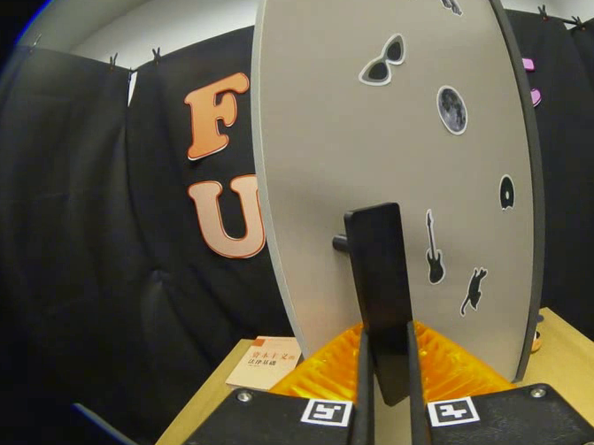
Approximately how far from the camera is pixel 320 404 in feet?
0.226

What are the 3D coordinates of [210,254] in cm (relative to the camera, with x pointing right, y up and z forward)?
(-28.7, -11.7, 91.2)

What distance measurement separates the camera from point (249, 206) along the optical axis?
32.99 inches

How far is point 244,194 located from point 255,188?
4.0cm

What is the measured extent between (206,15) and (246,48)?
42.3cm

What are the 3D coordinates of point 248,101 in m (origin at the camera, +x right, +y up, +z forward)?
(-0.172, 0.409, 0.811)

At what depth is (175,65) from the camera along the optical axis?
3.007 feet

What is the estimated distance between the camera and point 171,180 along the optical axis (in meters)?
0.928

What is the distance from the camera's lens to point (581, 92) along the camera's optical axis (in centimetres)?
52.1

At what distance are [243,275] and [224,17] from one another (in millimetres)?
1110

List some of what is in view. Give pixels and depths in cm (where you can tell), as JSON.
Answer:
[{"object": "moon", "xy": [451, 110]}, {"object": "cat", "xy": [473, 289]}, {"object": "shoe cabinet door", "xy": [346, 139]}, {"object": "wooden tabletop", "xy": [585, 378], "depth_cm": 26.2}, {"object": "small booklet", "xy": [266, 363], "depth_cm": 63.2}, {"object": "guitar", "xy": [435, 251]}]

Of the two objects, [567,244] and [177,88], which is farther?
[177,88]

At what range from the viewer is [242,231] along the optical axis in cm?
85.8

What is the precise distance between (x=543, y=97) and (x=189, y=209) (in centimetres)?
125.1

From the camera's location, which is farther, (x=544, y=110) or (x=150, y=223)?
(x=150, y=223)

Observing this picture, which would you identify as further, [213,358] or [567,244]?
[213,358]

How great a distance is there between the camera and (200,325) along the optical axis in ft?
3.139

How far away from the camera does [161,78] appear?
3.068ft
